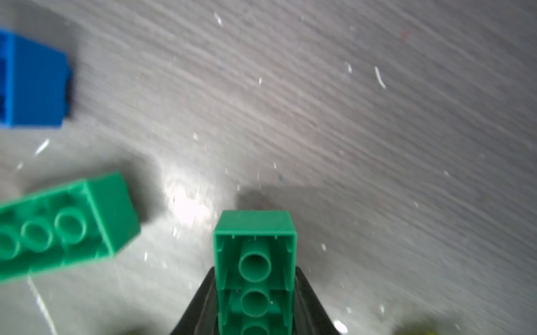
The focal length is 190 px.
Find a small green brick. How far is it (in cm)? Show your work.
Location: (70, 225)
Edges: (53, 188), (72, 265)
Apparent size = sqrt((72 - 53)^2 + (265 - 188)^2) = 79 px
True size: about 3.2 cm
Distance = focal length * true size / apparent size = 190 * 3.2 / 79 = 7.7 cm
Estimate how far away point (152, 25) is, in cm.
8.3
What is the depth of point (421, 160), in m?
0.091
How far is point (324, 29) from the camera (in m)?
0.082
